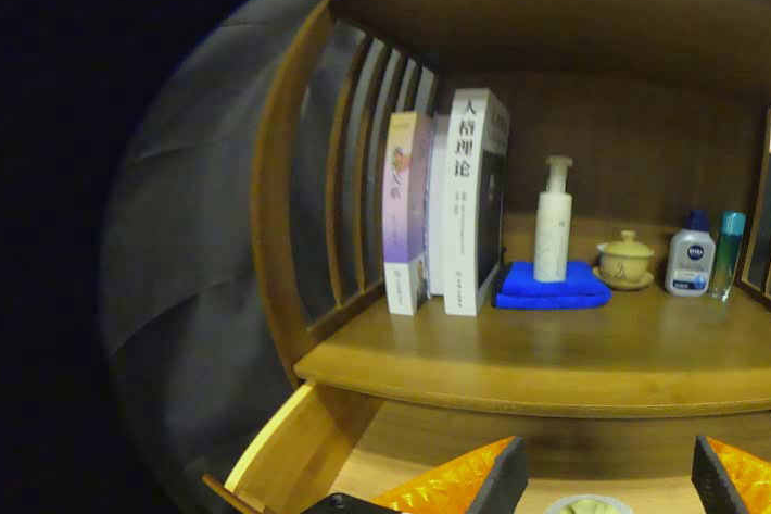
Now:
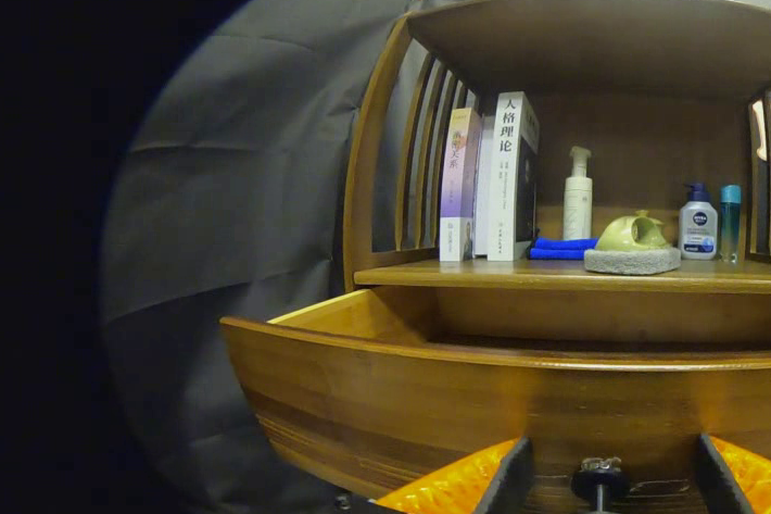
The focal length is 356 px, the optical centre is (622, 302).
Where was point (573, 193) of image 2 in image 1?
[549, 216]
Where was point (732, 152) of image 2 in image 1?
[740, 162]
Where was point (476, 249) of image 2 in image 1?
[432, 289]
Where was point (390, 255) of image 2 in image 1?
[327, 320]
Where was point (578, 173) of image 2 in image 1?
[555, 188]
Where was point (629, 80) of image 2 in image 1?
[629, 66]
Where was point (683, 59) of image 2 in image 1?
[708, 52]
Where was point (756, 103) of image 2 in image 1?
out of view
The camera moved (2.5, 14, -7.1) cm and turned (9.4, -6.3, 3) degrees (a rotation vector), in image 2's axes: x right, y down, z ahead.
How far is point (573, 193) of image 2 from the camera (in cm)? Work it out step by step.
Same point in image 1: (549, 216)
Lens distortion: too large to triangulate
Depth by eye ≈ 50.6 cm
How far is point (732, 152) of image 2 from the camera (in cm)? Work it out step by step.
Same point in image 1: (740, 162)
Lens distortion: too large to triangulate
Depth by eye ≈ 59.6 cm
